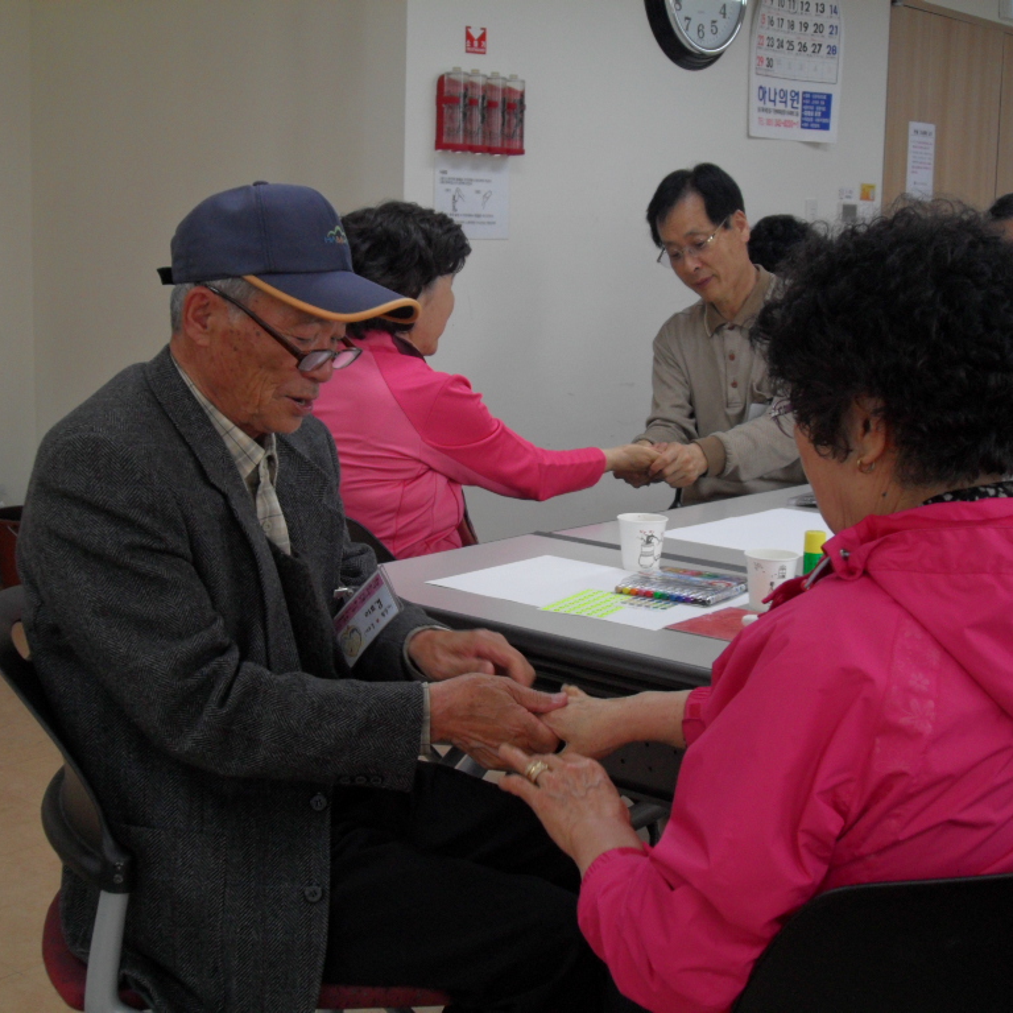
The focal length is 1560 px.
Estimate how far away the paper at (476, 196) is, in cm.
450.6
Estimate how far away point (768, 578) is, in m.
1.989
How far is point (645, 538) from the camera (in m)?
2.237
